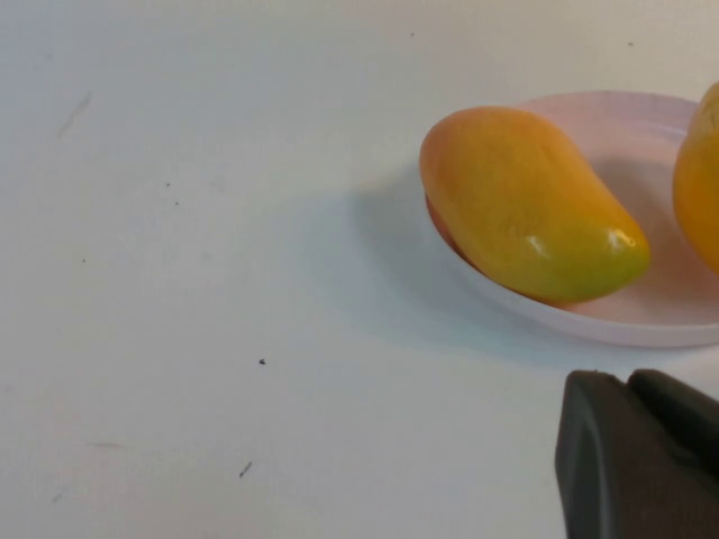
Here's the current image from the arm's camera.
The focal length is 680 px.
Should a rope on the pink plate at [630, 134] be pulled leftwards to centre it in the frame? Return JSON. -> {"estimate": "yes"}
From which side should air be blown at the fruit at [522, 204] to move it toward the photo's middle, left or right? Return JSON. -> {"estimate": "right"}
Which image direction, right or left, takes a centred tool toward the fruit at [522, 204]? Return JSON. -> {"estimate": "right"}
If I poke the pink plate at [630, 134] on its right side, will it slide toward the centre of the photo? Return JSON. -> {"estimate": "yes"}
